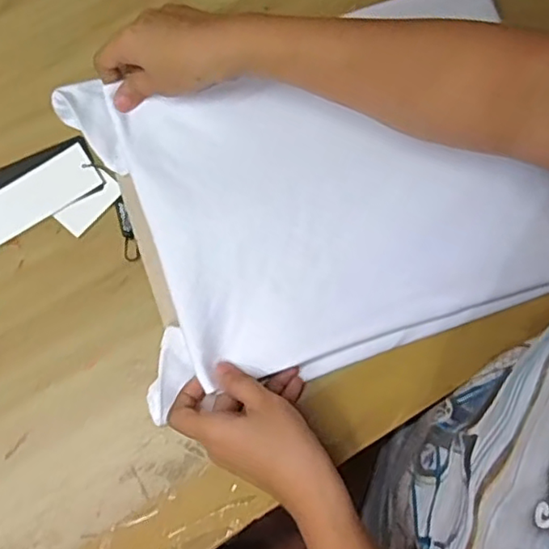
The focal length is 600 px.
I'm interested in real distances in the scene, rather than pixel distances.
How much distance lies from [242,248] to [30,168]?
17.8 centimetres

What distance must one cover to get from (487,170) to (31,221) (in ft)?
1.092

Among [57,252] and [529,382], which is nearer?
[529,382]

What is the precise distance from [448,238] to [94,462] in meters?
0.292

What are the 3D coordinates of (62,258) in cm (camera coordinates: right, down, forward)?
(-15.7, -1.2, 44.3)

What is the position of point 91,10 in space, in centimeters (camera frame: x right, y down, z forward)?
(-14.7, -21.2, 49.1)

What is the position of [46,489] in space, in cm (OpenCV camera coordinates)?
(-15.6, 14.7, 40.2)

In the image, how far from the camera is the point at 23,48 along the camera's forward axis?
1.592 ft

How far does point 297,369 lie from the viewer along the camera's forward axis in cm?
41.3

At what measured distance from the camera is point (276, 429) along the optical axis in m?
0.355

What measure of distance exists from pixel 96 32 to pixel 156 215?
6.75 inches

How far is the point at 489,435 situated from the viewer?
289mm

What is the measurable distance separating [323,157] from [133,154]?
13.9 centimetres

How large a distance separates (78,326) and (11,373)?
57 mm

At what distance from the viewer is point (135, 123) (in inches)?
17.86

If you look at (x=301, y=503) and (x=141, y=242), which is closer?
(x=301, y=503)

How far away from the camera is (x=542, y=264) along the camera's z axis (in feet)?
1.406

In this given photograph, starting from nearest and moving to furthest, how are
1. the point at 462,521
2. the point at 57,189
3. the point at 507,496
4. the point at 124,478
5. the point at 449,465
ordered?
the point at 507,496 < the point at 462,521 < the point at 449,465 < the point at 124,478 < the point at 57,189

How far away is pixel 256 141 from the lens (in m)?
0.445

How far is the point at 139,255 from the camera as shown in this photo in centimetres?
44.1

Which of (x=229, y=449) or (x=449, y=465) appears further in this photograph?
(x=229, y=449)

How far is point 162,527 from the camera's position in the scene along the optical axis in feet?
1.294

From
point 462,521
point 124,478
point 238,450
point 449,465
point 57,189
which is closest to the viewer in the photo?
point 462,521
